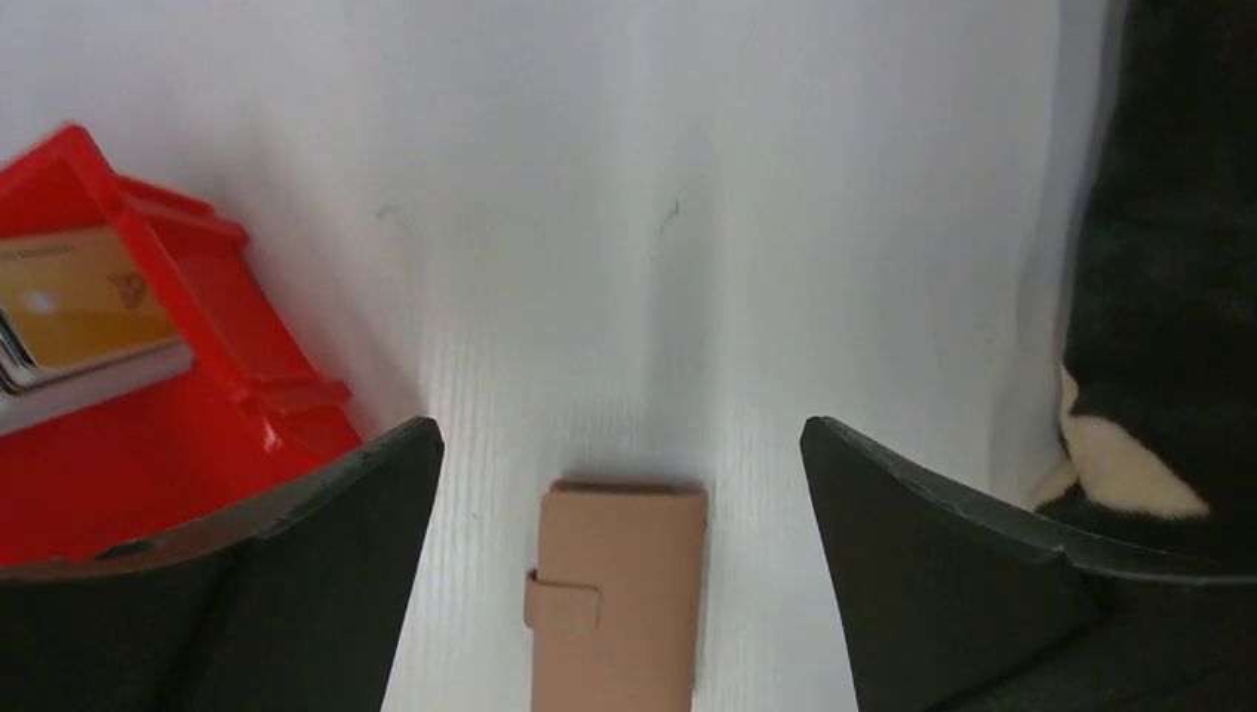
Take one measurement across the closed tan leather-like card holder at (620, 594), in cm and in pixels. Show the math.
True size ≈ 7.8 cm
Opposite edges: (525, 591), (699, 603)
Apparent size = √((699 − 525)² + (603 − 591)²) = 174 px
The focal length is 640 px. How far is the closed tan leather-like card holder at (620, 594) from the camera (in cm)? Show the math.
Depth = focal length × true size ÷ apparent size = 640 × 7.8 ÷ 174 = 28.7 cm
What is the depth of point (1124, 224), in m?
0.256
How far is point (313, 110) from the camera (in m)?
0.305
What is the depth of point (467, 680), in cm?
30.9
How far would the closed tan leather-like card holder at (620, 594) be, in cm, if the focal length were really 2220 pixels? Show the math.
Depth = focal length × true size ÷ apparent size = 2220 × 7.8 ÷ 174 = 99.5 cm
